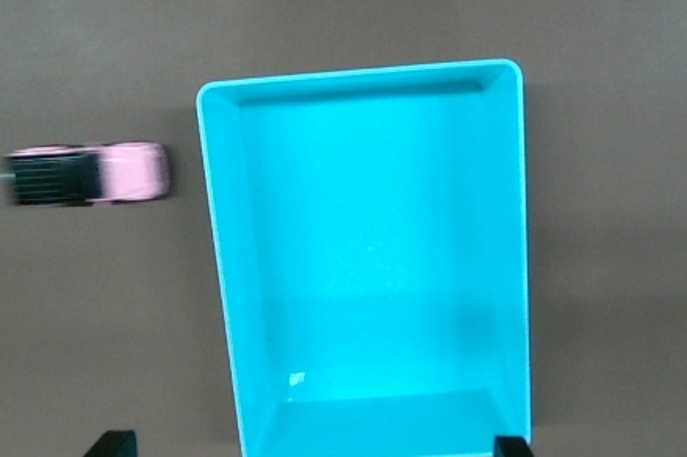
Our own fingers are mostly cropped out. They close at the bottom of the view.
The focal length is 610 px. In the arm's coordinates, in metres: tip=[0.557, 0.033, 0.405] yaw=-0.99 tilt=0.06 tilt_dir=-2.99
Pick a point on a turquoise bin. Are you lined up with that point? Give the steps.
Turquoise bin: pixel (365, 190)
Going straight down, the gripper lands at: (355, 218)
Offset right in the picture ≈ 0.010 m
Offset up in the picture ≈ 0.027 m
Picture right, in the arm's axes = (cos(yaw), sin(yaw)) = (cos(-0.99), sin(-0.99)) = (0.549, -0.836)
Picture up, in the arm's axes = (-sin(yaw), cos(yaw)) = (0.836, 0.549)
Move = offset right × picture right + offset up × picture up = 0.010 × (0.549, -0.836) + 0.027 × (0.836, 0.549) = (0.028, 0.006) m
New position = tip + move = (0.557, 0.033) + (0.028, 0.006) = (0.585, 0.039) m
Length of the move = √(0.028² + 0.006²) = 0.029 m
Lined up (within 0.02 m)? 0.029 ≥ 0.02, so no
